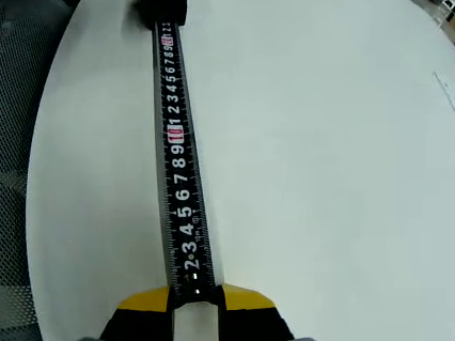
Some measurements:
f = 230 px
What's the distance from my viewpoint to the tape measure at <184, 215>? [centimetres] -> 12.4 cm, roughly.
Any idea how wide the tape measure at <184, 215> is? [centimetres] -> roughly 2.3 cm
